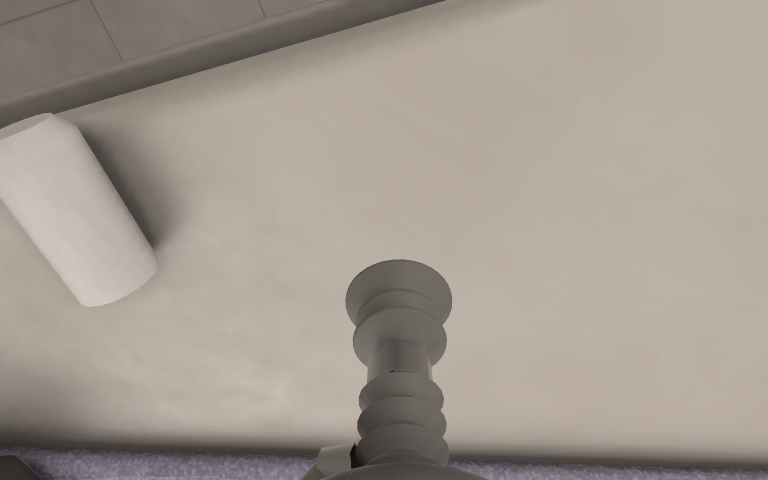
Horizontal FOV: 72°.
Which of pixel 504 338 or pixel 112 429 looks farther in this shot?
pixel 112 429

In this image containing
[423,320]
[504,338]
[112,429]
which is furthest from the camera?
[112,429]

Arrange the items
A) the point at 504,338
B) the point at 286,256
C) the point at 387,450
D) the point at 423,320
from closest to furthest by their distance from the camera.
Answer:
the point at 387,450, the point at 423,320, the point at 286,256, the point at 504,338

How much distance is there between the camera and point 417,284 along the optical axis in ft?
0.38

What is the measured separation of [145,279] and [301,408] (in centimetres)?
17.6

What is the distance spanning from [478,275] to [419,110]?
120mm

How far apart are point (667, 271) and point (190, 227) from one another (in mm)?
309

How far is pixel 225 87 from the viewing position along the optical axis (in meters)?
0.29

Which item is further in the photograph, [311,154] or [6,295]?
[6,295]

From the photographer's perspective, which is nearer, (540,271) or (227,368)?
(540,271)

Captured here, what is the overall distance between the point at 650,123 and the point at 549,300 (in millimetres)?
131

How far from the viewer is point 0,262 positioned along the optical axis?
34.7 centimetres

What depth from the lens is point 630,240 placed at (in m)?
0.33

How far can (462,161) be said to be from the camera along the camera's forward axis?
306 millimetres

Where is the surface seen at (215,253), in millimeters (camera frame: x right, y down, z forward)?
(-109, 9, 342)

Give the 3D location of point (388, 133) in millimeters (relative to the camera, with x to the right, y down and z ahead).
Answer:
(3, -60, 297)

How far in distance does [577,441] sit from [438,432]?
0.41 m

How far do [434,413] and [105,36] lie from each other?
115.2 centimetres

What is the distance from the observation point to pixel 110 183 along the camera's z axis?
0.977ft

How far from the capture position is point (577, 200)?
1.047 ft

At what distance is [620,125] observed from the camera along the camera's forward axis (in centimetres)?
29.3

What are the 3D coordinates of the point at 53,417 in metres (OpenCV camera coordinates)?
(-0.270, 0.145, 0.432)

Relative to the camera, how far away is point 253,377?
15.94 inches
